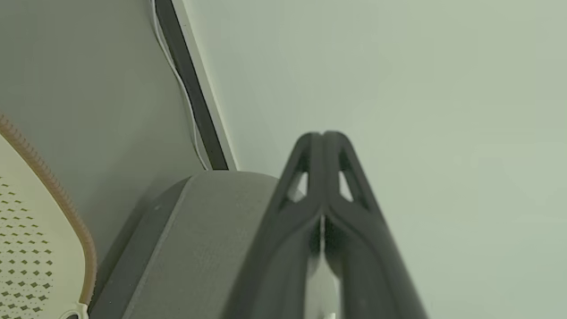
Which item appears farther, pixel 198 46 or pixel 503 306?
pixel 503 306

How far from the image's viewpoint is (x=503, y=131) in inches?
33.22

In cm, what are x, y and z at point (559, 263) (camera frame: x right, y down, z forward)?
(66.6, 25.2, 103.2)

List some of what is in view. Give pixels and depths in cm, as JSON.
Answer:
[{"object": "basket", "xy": [2, 206], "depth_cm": 46.8}, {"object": "seat", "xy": [164, 314], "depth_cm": 60.6}]

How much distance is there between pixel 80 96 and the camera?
67.3cm

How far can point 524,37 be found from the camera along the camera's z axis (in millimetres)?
717

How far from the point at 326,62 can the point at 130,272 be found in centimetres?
50.7

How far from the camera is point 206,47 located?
0.887m

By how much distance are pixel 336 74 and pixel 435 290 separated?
704mm

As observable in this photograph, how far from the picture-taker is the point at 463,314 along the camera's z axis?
1254 mm

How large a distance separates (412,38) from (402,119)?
17.9 cm

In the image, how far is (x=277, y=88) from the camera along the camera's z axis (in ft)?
2.995

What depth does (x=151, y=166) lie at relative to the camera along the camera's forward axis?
2.824 ft

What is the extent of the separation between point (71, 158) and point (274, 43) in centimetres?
41.4

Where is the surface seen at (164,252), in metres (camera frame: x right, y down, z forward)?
(-0.179, 0.140, 0.683)

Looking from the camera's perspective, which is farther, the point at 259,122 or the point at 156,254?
the point at 259,122

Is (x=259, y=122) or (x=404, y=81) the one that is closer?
(x=404, y=81)

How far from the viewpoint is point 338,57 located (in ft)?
2.740
